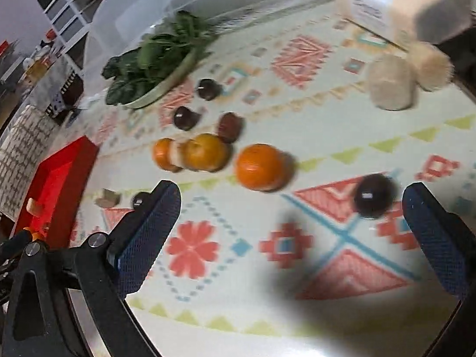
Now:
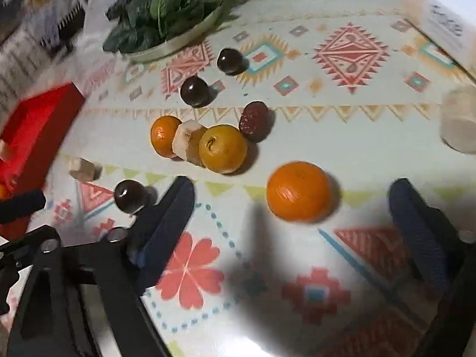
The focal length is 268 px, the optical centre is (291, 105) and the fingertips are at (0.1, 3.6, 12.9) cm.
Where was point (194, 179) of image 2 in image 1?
[190, 181]
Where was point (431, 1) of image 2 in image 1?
out of view
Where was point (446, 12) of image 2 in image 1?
[365, 1]
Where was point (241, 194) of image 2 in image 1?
[225, 183]
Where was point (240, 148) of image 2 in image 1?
[218, 148]
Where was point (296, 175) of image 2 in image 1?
[252, 153]
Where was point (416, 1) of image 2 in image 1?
[344, 0]
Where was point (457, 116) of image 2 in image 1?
[375, 81]
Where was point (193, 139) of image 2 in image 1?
[184, 150]
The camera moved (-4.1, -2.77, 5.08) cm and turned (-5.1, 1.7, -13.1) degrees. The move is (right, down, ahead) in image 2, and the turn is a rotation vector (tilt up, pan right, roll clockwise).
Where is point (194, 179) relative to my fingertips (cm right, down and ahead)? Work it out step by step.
Match in image 1: (190, 181)
Lens distortion: noticeable, but triangulation still works here
With the camera's turn undone = (190, 181) rotated by (5.1, -1.7, 13.1) degrees = (171, 131)
Parallax in y = 131 − 179 = -48 px
Pixels from centre = 131 − 105 = 26 px
Depth = (focal length × move down − pixels from centre × move ahead) / parallax = (268 × (-2.77) − 26 × 5.08) / (-48) = (-742.36 − 132.08) / (-48) = -874.44 / (-48) = 18.2 cm
Right of the camera ≈ -7.1 cm
Down from the camera ≈ 5.4 cm
Offset = (right, down, depth) − fingertips = (-7.1, 5.4, 18.2) − (0.1, 3.6, 12.9) = (-7.2, 1.8, 5.3) cm
Between the fingers? no
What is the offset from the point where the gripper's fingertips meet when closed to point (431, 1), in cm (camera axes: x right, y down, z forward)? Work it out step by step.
Match in image 1: out of view, so can't triangulate
Depth ≈ 20.7 cm
Right of the camera ≈ 12.8 cm
Down from the camera ≈ -9.5 cm
Offset = (right, down, depth) − fingertips = (12.8, -9.5, 20.7) − (0.1, 3.6, 12.9) = (12.7, -13.1, 7.8) cm
Between the fingers? no
